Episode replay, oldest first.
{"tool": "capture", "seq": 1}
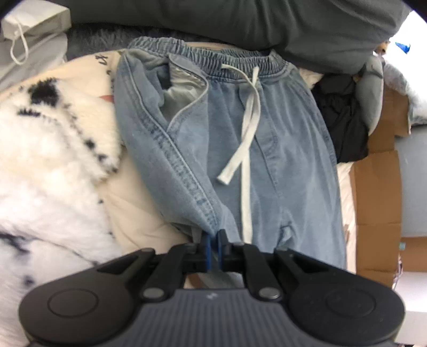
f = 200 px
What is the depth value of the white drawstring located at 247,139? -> Estimated at 25.8 cm.
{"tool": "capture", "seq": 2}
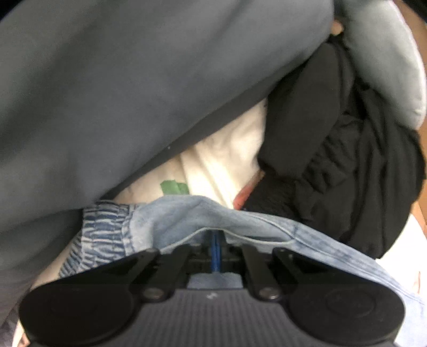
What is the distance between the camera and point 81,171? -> The depth is 8.5 cm.
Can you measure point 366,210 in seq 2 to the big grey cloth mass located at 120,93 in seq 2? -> approx 20.5 cm
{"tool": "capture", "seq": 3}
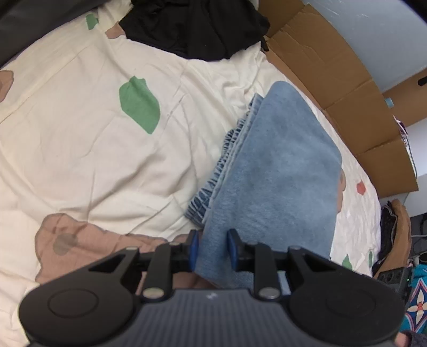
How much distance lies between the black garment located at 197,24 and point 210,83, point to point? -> It comes to 11.4 cm.
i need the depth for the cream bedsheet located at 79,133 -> Roughly 16.3 cm from the viewpoint.
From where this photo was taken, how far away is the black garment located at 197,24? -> That's 23.8 cm.
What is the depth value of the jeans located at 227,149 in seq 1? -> About 25.0 cm.
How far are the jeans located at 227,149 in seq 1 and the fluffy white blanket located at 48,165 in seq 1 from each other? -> Around 20.3 cm, point to point.
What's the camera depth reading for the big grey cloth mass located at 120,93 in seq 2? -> 7.3 cm from the camera.
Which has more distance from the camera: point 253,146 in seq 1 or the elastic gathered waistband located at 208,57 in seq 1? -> It would be point 253,146 in seq 1.
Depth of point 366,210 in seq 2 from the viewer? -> Point 366,210 in seq 2 sits about 14.1 cm away.
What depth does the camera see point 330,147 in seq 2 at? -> Close to 14.2 cm.
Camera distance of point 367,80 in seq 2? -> The depth is 13.6 cm.
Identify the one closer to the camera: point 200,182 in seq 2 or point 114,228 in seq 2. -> Point 114,228 in seq 2 is the nearer one.
